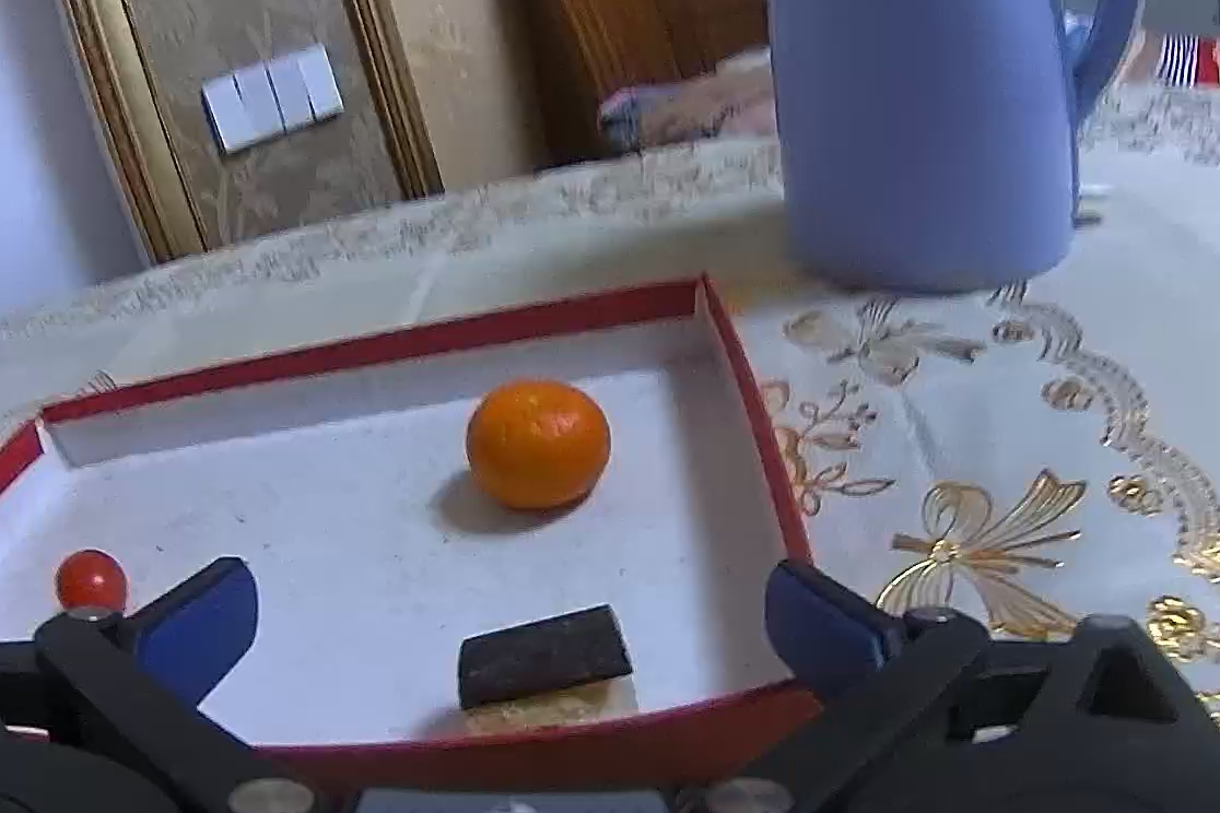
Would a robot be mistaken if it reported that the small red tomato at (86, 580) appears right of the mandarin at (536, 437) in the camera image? Yes
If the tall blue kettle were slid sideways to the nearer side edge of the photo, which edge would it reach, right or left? Right
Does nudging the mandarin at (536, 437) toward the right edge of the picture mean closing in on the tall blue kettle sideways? Yes
